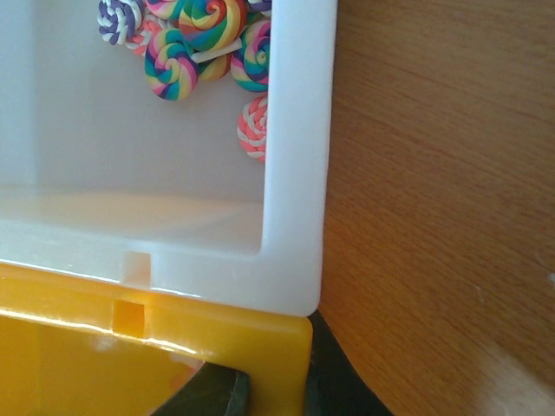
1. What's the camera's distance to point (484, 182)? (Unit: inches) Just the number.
3.5
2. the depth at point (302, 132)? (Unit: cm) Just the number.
6.0
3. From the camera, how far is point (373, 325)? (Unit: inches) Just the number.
4.6
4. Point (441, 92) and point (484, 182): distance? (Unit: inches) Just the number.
1.1
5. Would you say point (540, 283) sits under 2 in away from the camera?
no
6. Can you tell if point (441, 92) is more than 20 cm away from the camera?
no
